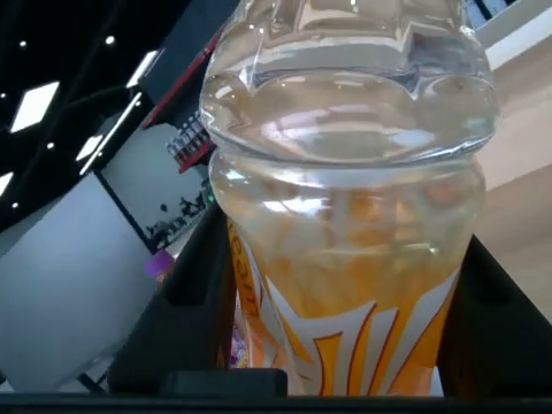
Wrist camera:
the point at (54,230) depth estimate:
29.4 inches
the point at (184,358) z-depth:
2.8 inches
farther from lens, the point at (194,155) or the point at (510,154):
the point at (194,155)
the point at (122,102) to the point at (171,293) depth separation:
149.2 inches
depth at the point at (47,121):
135.9 inches
